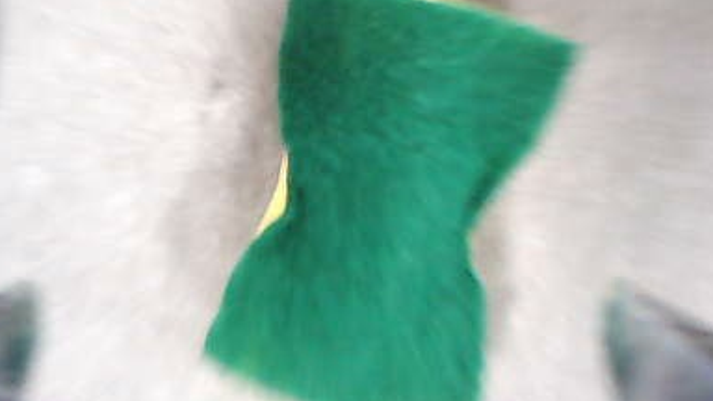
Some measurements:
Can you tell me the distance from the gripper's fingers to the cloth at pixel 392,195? 5.8 centimeters
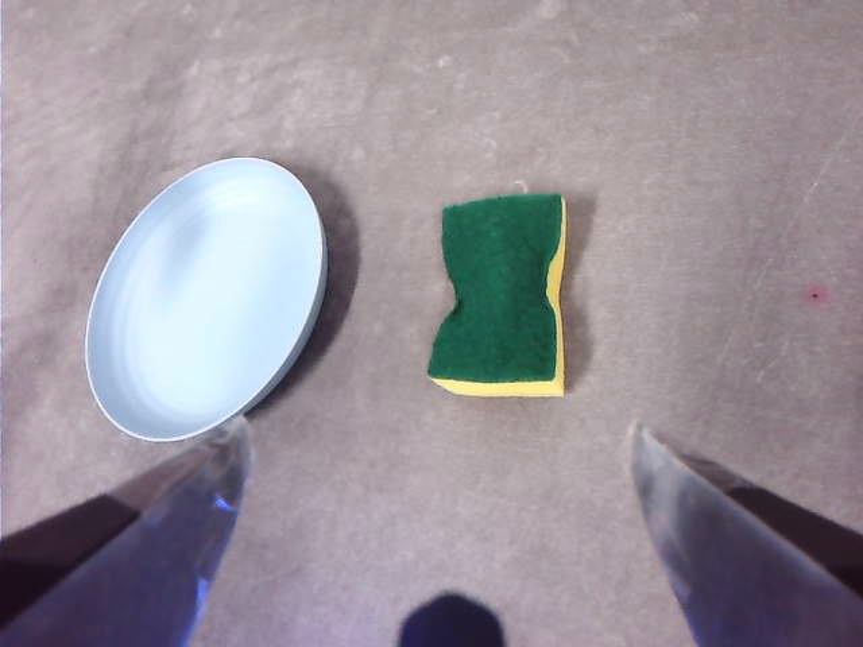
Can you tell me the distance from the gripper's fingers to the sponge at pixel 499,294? 17.4 centimeters
